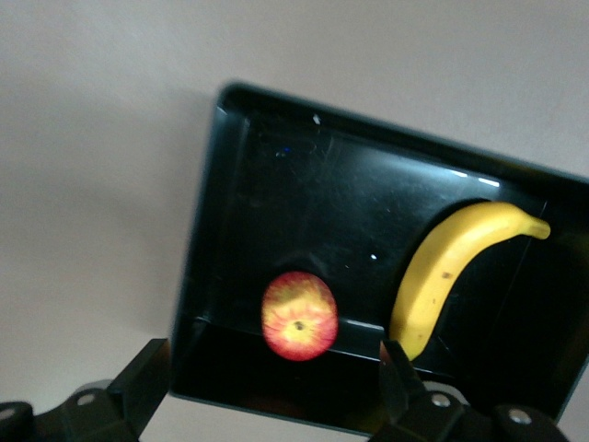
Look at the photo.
[request] If a gripper meant to grasp the leftmost of the apple or the banana in the image slipped onto the other one, which did it end up grasping?
[reply] The banana.
[request] Suppose a tracker confused the two and placed the banana at the apple's location. In the image, is its error toward the left or right?
[reply] Left.
